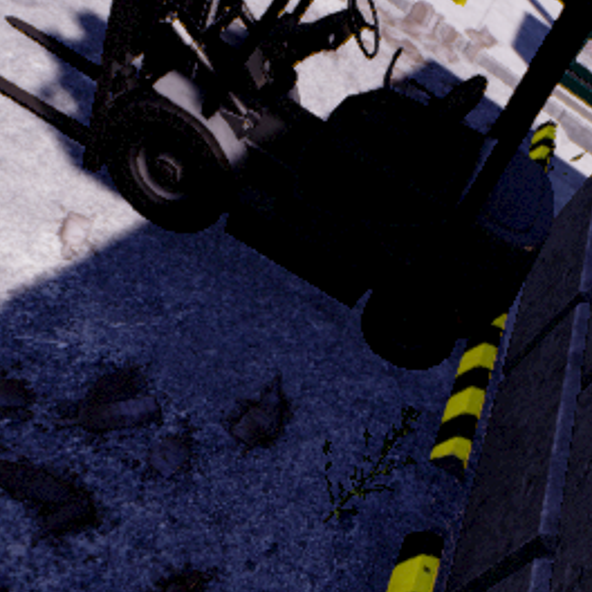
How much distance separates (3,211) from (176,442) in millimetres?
1642

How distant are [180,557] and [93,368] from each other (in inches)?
43.3

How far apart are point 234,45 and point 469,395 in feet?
8.44

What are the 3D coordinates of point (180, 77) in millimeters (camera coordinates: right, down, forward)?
(-605, -1122, 4371)

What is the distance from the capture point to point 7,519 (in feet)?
10.1

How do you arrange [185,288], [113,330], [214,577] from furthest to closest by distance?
[185,288] > [113,330] > [214,577]

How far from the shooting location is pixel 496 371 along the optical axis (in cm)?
501

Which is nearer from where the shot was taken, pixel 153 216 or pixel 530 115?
pixel 530 115

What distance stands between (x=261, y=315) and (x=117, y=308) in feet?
2.80

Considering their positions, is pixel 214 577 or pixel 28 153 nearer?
pixel 214 577

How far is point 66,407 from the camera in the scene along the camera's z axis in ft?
11.7

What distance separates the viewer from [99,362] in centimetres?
382

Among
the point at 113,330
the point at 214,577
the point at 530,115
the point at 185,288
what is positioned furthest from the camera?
the point at 185,288

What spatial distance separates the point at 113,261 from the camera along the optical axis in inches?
171

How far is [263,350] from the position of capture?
14.1 feet

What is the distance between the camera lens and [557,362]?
4.17m

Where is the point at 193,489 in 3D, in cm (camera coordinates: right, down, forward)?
(-50, 98, 349)

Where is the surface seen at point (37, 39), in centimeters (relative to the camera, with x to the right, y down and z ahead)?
(-164, -155, 530)

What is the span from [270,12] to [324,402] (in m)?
1.99

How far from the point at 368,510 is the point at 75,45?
150 inches

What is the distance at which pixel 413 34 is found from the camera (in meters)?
8.09

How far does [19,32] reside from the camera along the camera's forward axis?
17.7ft
